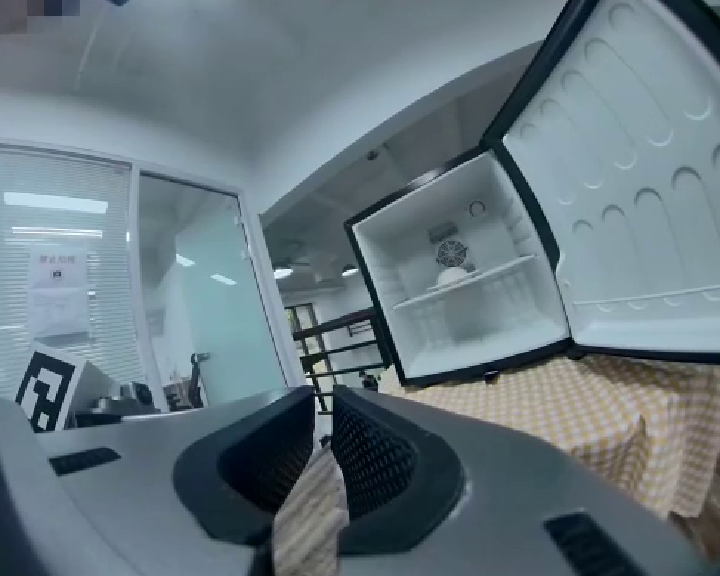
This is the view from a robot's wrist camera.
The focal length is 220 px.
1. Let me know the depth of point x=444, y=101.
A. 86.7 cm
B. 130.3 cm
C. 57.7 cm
B
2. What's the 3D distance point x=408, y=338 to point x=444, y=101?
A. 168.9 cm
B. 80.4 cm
A
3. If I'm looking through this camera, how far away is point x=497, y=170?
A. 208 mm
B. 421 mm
B
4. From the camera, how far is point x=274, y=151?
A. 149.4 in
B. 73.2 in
B
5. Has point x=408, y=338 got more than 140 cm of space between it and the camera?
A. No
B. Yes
A
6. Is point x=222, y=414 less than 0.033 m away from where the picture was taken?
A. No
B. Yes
A
